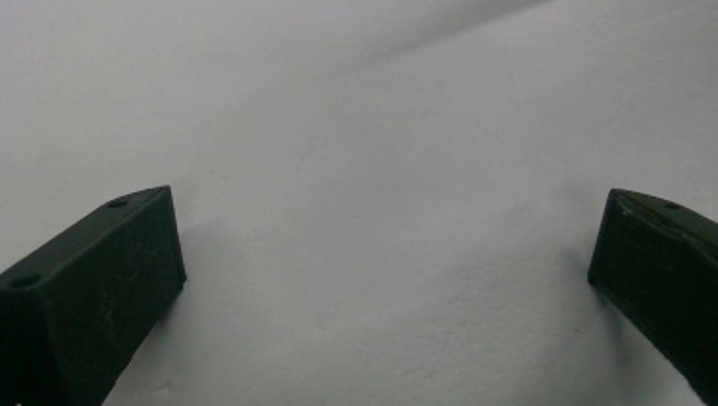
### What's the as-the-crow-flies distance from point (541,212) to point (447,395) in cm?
Approx. 4.9cm.

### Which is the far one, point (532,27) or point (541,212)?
Point (532,27).

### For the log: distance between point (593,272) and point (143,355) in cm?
Approx. 10.2cm.

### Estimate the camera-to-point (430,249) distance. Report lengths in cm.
Approx. 9.9cm.

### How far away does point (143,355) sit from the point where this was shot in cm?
Approx. 8.8cm.

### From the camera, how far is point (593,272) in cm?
Approx. 9.5cm.

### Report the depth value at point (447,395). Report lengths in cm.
Approx. 8.6cm.

